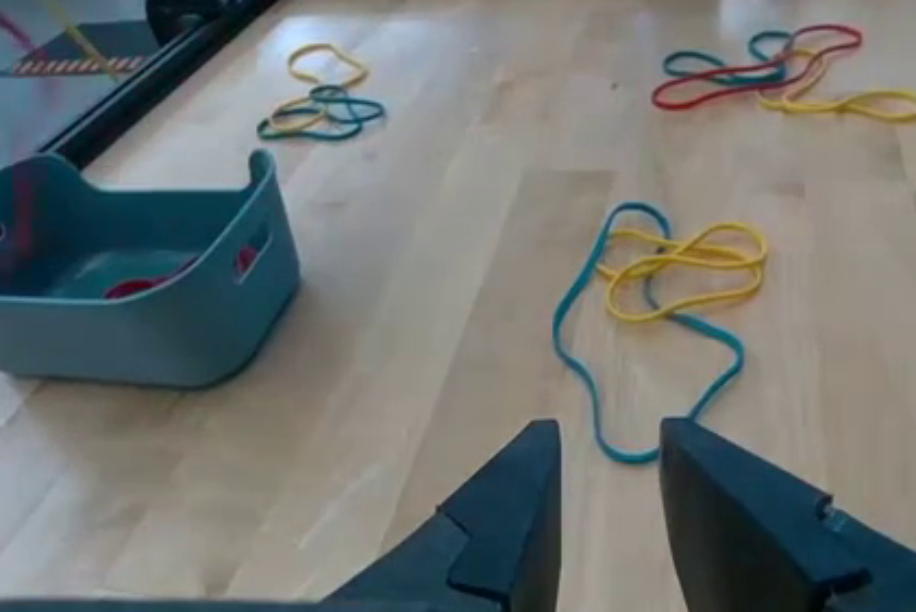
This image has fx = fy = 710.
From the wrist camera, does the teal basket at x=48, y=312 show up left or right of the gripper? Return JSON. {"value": "left"}
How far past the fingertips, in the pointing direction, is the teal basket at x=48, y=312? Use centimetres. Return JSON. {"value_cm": 14.6}
